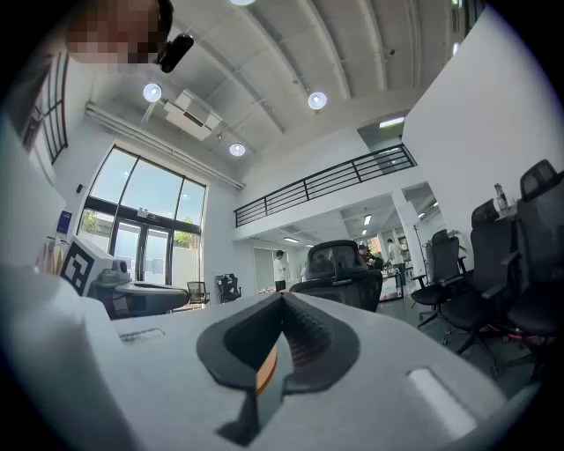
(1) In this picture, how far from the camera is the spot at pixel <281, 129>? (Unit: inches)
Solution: 177.5 in
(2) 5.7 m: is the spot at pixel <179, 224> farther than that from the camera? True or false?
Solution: false
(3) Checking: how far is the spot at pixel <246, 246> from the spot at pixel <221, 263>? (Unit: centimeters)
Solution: 141.8 cm
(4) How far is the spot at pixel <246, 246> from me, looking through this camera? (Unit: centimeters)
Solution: 553.9 cm
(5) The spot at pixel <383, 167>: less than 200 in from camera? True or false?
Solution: true
